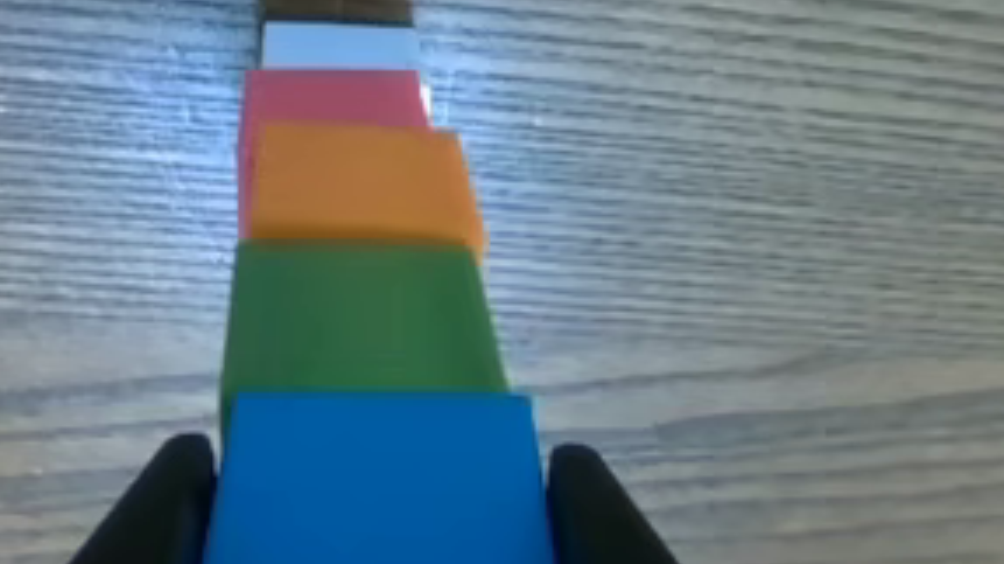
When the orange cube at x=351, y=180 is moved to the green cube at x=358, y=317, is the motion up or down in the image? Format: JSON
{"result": "down"}
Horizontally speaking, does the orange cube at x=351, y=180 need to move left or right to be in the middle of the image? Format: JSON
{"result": "right"}
